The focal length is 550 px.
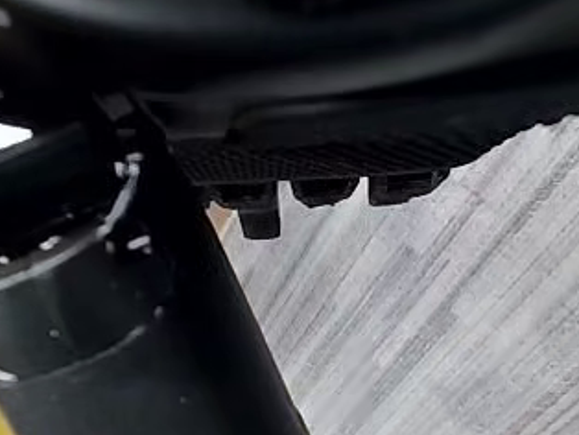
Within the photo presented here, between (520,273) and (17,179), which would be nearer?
(17,179)

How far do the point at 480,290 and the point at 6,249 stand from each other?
70.0 centimetres

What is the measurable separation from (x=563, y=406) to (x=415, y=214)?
29.3 cm

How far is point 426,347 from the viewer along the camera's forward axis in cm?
74.6

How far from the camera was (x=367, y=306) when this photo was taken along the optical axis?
0.812m

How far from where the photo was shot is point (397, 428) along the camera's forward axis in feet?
2.545

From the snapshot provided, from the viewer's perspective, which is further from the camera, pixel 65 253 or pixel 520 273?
pixel 520 273

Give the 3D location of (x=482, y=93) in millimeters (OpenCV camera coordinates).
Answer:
(18, -12, 59)

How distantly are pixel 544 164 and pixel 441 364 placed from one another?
0.271 meters

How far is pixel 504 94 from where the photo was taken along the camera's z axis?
0.060 meters

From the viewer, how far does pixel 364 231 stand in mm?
814

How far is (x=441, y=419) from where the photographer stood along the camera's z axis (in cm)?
72.9

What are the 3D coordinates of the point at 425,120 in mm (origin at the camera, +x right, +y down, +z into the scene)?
(14, -10, 64)

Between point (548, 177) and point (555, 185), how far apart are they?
1.2cm

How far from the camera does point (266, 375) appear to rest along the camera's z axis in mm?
65

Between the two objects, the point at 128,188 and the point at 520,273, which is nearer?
the point at 128,188

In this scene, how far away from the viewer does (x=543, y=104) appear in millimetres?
63

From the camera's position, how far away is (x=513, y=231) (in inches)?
26.46

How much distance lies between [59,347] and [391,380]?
78.3 cm

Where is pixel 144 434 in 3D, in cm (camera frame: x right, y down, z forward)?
(-1.5, 2.2, 5.4)
